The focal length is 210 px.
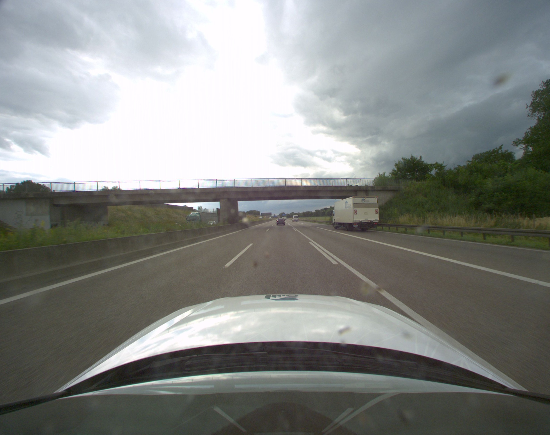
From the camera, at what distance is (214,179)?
95.5ft

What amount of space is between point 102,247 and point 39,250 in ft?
5.98

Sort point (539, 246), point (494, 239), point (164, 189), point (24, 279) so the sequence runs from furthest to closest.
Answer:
point (164, 189), point (494, 239), point (539, 246), point (24, 279)

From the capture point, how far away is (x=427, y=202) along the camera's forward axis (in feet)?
94.2

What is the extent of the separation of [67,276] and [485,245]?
16155 mm

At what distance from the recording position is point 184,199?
29398mm

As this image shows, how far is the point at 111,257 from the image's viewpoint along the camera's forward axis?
7366 mm

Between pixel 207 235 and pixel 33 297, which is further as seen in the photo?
pixel 207 235

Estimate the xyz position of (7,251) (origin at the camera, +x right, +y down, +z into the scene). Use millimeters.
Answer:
(-6306, 803, 4774)

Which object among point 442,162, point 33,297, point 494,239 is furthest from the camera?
point 442,162

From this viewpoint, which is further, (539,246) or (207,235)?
(207,235)

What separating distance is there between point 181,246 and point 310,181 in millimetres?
23482

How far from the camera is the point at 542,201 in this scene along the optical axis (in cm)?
2355

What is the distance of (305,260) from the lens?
7250 millimetres

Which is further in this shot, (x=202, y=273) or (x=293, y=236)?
(x=293, y=236)

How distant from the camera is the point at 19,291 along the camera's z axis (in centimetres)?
460

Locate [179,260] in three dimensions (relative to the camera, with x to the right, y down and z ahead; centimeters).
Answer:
(-374, 164, 773)

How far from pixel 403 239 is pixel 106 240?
49.7ft

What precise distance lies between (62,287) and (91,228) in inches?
1420

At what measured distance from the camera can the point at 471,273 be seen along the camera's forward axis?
5186mm

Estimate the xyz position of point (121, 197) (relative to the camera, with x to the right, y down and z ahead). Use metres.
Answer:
(-21.33, -2.53, 27.97)

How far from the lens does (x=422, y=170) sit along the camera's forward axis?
5139 centimetres

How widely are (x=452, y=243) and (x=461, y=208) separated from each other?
20015 mm
